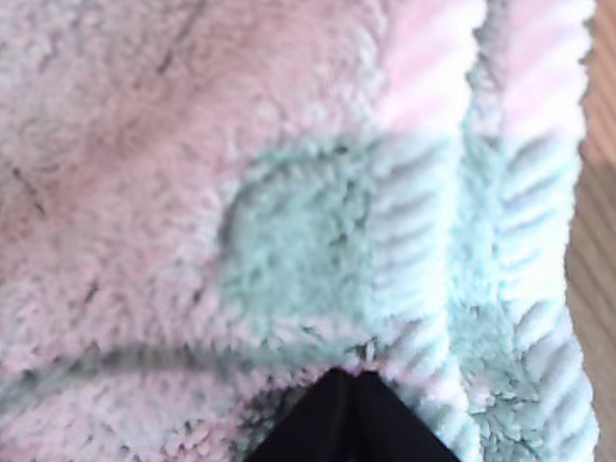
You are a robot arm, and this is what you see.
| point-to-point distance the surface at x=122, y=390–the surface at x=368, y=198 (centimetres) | 5.1 |
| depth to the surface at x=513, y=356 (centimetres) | 12.6 |
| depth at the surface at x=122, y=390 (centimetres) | 12.7 |
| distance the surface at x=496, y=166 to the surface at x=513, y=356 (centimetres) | 3.2 |
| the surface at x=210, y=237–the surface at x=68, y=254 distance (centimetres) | 2.4 |
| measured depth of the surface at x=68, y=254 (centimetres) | 12.8 |
